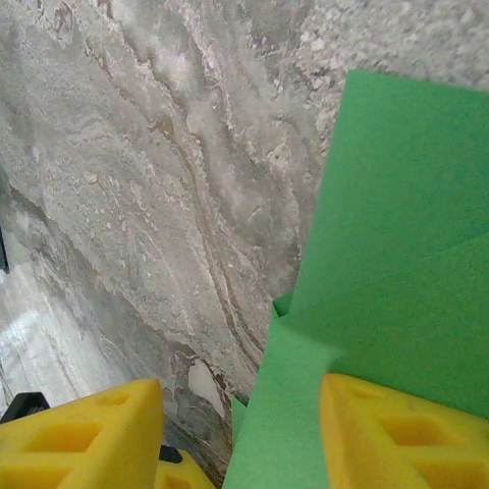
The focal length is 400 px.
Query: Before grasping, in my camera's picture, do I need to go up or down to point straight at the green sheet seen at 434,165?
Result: up
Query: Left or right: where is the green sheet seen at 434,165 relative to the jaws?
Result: right
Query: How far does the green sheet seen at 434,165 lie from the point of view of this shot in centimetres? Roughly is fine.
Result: about 7 centimeters
